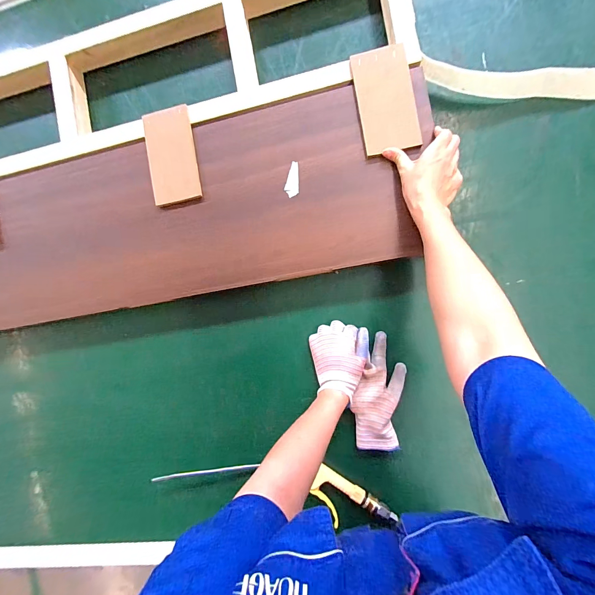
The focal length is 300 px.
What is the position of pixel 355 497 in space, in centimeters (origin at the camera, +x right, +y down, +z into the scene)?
(9.9, 34.0, 51.8)

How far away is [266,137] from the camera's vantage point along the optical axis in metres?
0.510

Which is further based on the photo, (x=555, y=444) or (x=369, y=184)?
(x=369, y=184)

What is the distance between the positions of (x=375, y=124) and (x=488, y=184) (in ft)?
0.709

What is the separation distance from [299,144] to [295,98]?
8.2cm

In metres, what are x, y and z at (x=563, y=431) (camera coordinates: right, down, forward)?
(0.196, 0.099, 0.224)

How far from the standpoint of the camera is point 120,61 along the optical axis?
61.9cm

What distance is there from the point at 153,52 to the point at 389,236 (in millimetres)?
617

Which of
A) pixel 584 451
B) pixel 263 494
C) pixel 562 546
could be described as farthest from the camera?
pixel 263 494

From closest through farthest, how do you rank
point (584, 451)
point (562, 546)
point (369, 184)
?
point (562, 546) → point (584, 451) → point (369, 184)

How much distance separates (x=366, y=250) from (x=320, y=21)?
443 mm

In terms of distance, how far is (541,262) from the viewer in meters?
0.511

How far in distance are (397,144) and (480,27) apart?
274 millimetres

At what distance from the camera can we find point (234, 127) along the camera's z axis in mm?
519

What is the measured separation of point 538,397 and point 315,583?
0.745ft

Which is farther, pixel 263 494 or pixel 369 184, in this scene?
pixel 369 184

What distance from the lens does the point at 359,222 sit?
498 mm

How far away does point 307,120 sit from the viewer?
0.504 m

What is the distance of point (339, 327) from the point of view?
51.0 centimetres

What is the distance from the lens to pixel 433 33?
528 millimetres

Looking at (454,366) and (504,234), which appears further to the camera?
(504,234)

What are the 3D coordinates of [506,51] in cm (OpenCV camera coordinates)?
(35.1, -41.3, 51.0)

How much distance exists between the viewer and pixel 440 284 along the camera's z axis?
361mm
